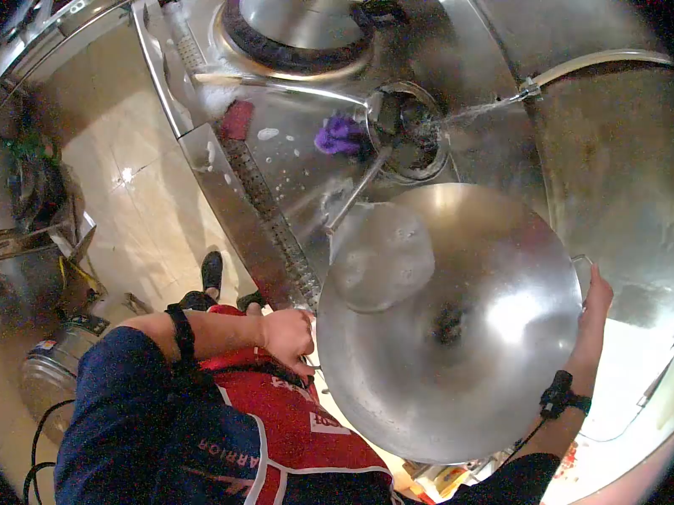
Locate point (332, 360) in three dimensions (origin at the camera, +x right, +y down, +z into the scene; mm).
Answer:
(-8, 227, 509)

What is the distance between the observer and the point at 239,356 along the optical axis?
342mm

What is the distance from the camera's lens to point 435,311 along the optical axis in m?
0.59

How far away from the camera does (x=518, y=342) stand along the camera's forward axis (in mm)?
459

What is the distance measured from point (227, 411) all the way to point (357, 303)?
0.36 metres

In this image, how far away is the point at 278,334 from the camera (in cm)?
39.8

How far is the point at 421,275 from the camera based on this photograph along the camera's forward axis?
1.980 ft

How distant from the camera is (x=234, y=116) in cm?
50.0

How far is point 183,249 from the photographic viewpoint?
1.11 metres

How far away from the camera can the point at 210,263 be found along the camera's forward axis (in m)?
1.17

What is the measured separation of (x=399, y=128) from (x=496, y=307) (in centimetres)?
51.6

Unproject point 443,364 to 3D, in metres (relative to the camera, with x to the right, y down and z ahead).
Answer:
(0.250, 0.261, 0.525)

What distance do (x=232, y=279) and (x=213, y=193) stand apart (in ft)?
2.73

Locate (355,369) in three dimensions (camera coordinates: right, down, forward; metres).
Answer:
(0.042, 0.252, 0.515)

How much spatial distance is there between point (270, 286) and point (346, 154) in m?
0.37

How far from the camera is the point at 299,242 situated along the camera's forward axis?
621mm
